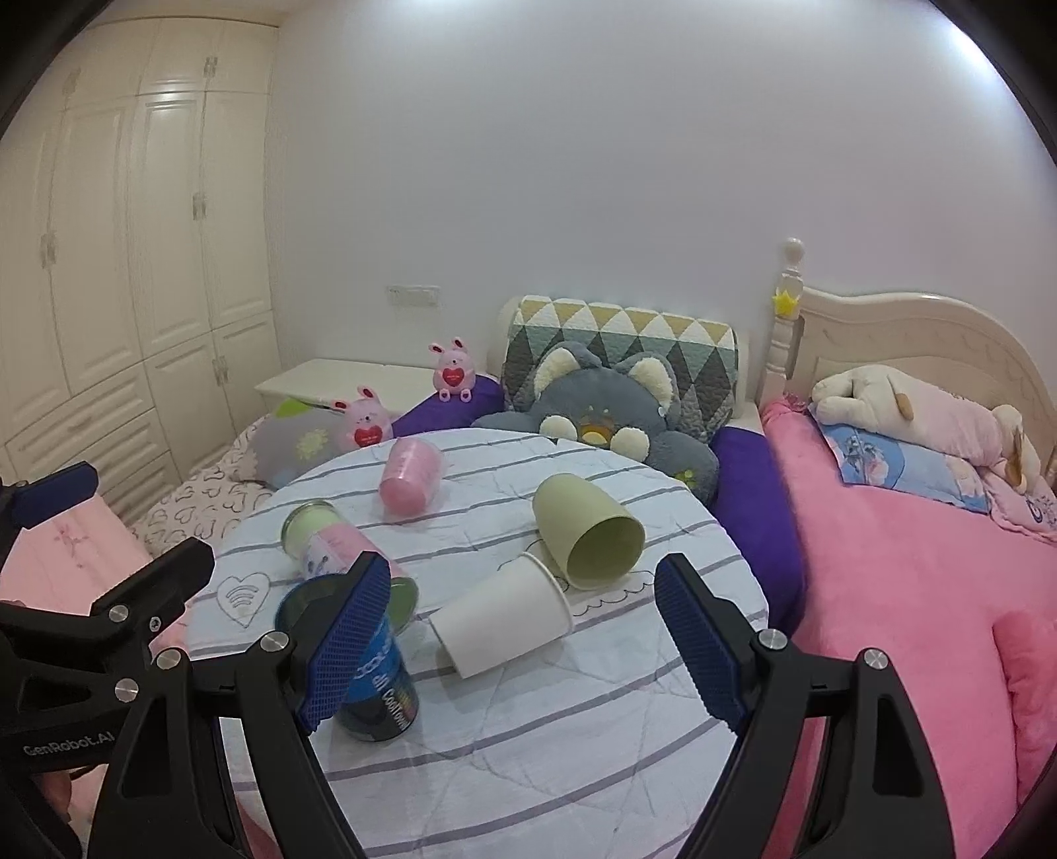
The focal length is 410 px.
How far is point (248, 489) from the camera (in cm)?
112.5
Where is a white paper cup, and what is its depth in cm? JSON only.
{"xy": [519, 610], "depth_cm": 25.7}
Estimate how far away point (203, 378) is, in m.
1.456
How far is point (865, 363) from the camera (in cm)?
87.7
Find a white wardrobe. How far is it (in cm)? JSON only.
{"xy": [185, 299], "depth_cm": 124.7}
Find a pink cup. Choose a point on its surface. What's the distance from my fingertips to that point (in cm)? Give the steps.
Where the fingertips would meet: pixel (524, 565), depth ≈ 12.9 cm
Pink cup: pixel (409, 484), depth ≈ 40.3 cm
Forward = object depth - fingertip depth = 40.3 - 12.9 = 27.4 cm
Right of the fingertips ≈ -11.4 cm
Down from the fingertips ≈ -0.4 cm
Distance = √(forward² + right² + down²) = √(27.4² + (-11.4)² + (-0.4)²) = 29.7 cm
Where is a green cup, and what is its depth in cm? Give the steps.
Position in the image: (600, 556)
Edge pixels: (550, 476), (621, 576)
Size in pixels = √((621 - 550)² + (576 - 476)²) = 123 px
True size ≈ 11.4 cm
Depth = focal length × true size / size in pixels = 410 × 11.4 / 123 = 38.0 cm
